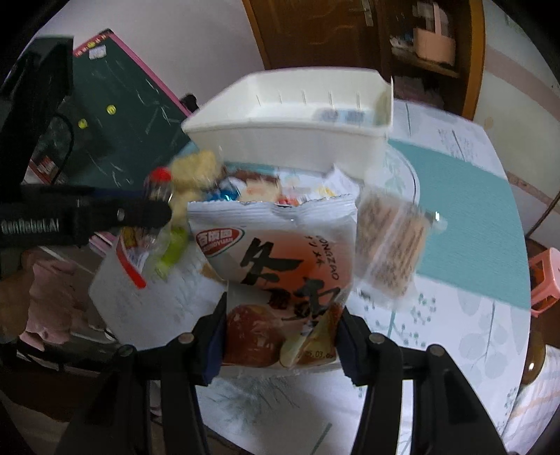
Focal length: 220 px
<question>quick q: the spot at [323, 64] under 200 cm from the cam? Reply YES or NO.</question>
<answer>YES.</answer>
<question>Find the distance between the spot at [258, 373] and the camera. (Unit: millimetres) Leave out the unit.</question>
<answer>89</answer>
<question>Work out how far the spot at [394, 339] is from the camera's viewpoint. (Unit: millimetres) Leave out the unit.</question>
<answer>157</answer>
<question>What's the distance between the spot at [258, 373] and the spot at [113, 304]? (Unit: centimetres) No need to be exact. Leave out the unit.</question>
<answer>30</answer>
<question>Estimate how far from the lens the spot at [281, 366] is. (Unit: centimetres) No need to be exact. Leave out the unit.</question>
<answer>9</answer>
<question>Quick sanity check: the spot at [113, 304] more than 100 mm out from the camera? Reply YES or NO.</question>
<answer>YES.</answer>
